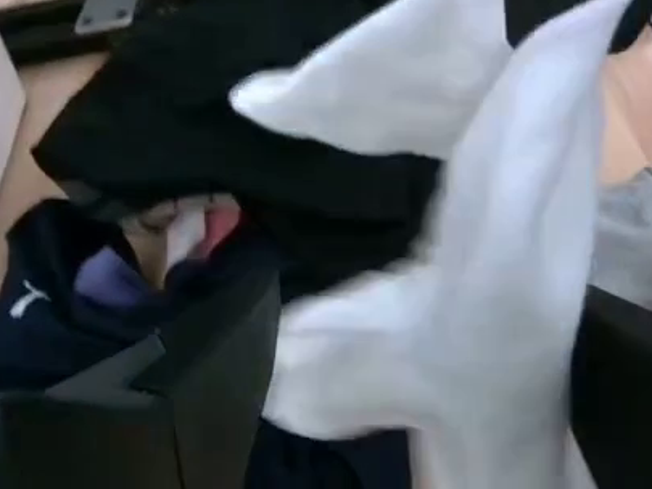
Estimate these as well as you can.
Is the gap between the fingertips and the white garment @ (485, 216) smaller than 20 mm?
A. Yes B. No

B

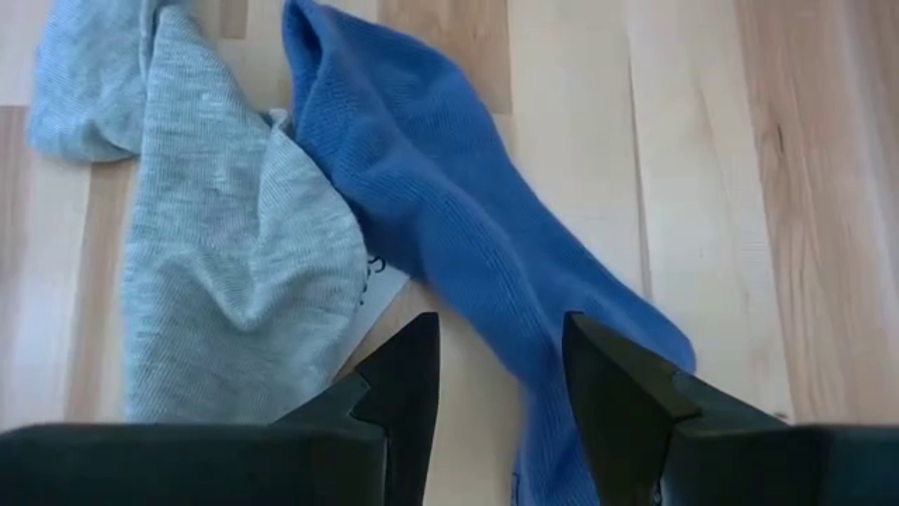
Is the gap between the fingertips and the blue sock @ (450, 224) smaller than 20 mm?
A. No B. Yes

A

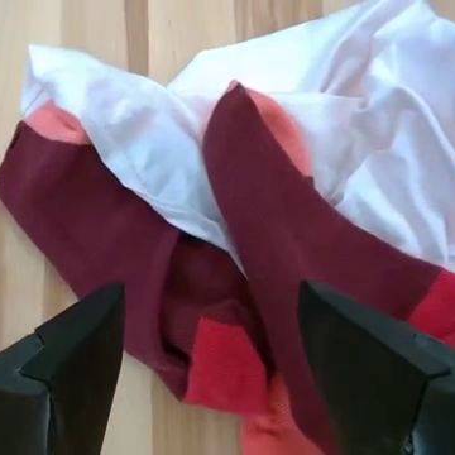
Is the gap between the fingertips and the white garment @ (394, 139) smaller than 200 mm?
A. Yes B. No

A

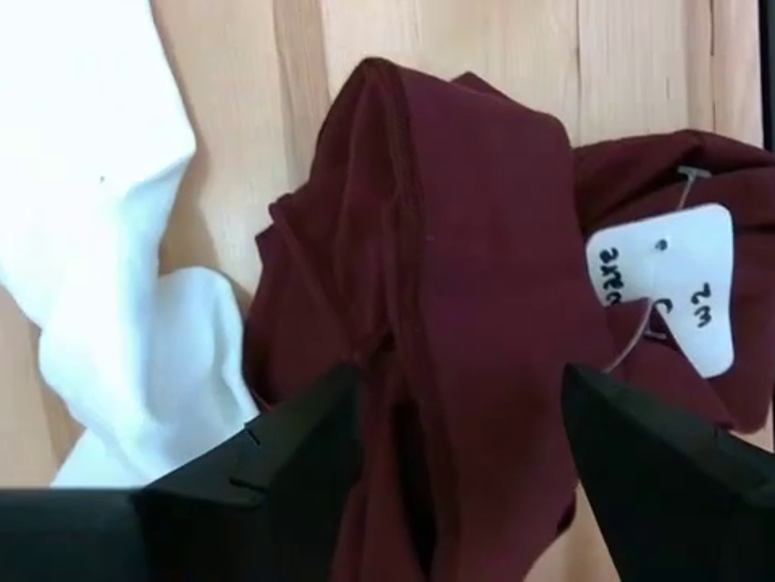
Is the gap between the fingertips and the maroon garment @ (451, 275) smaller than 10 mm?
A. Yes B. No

B

